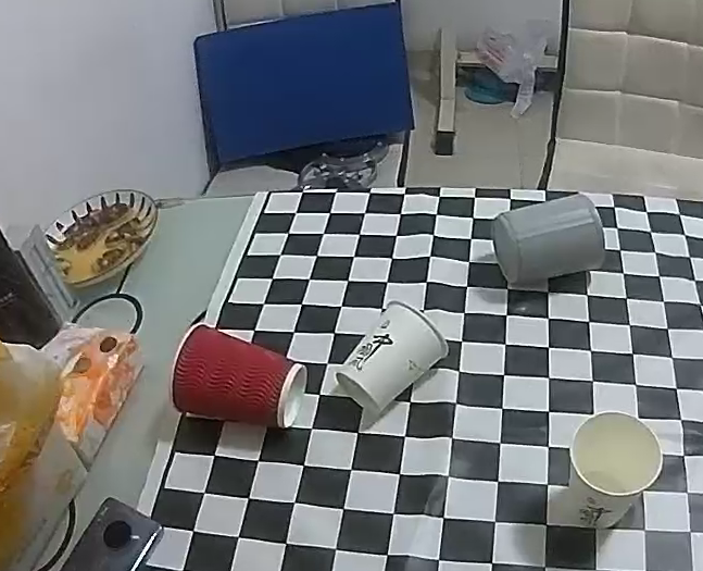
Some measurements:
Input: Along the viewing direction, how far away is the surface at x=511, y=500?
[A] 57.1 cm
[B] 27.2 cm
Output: [A]
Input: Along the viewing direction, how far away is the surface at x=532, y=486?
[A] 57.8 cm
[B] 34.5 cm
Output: [A]
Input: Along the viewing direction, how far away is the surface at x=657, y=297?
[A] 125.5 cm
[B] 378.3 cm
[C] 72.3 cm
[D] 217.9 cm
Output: [C]
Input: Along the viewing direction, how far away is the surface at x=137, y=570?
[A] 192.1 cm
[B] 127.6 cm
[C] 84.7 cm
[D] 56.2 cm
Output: [D]
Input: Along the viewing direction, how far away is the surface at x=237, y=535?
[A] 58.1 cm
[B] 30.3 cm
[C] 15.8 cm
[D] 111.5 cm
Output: [A]
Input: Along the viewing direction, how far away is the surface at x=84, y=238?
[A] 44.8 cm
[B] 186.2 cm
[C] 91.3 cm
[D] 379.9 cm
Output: [C]
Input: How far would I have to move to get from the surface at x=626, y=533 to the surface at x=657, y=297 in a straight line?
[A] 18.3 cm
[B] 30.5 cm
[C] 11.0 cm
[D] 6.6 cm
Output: [B]
